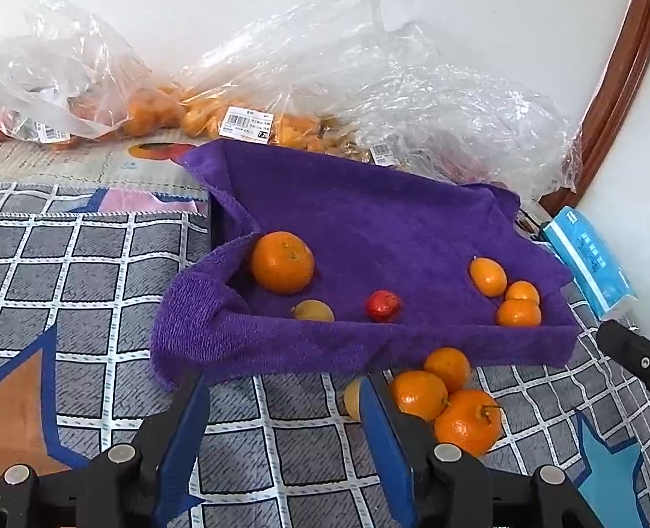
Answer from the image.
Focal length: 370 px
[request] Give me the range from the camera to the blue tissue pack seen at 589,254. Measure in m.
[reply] About 0.395 m.
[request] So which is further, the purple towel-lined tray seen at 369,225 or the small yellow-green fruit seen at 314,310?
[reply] the purple towel-lined tray
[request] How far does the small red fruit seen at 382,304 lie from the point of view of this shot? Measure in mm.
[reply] The depth is 240 mm.
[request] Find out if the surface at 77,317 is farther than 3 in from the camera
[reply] yes
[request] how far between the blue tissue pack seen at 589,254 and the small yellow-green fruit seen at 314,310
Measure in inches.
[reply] 15.8 in
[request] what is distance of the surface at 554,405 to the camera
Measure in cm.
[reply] I'd say 25.0 cm.
